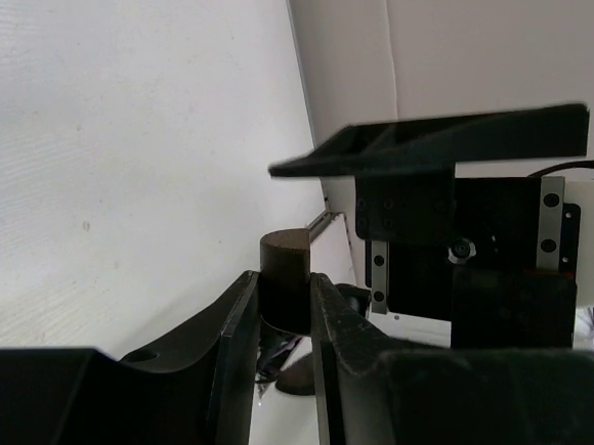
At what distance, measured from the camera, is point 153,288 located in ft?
1.325

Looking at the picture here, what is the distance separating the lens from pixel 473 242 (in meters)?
0.190

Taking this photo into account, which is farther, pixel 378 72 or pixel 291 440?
pixel 378 72

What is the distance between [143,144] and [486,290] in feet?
1.121

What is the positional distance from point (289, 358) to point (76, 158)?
1.442 feet

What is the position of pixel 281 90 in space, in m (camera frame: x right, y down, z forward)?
(-0.025, -0.208, 0.639)

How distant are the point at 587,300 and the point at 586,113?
8.0cm

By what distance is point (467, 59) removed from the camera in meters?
0.640

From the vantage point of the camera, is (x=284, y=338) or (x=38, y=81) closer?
(x=38, y=81)

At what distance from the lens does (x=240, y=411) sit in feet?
0.344

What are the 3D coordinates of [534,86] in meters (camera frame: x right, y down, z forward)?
(0.366, -0.210, 0.617)

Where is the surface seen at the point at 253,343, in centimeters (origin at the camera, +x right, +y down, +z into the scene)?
(-1.4, 4.0, 13.1)

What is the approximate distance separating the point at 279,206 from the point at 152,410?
57.7 centimetres

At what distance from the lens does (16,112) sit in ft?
0.975

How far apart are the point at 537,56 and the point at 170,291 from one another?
0.615 metres

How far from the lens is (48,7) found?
0.321 meters

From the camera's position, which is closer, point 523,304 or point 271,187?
point 523,304

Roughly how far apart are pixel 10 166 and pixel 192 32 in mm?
261

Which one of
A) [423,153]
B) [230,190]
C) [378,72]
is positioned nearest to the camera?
[423,153]

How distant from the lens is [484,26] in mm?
612

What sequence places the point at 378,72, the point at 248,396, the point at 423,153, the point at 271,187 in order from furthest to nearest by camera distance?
1. the point at 378,72
2. the point at 271,187
3. the point at 423,153
4. the point at 248,396

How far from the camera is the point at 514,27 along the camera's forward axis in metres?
0.597

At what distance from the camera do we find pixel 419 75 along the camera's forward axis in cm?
67.8
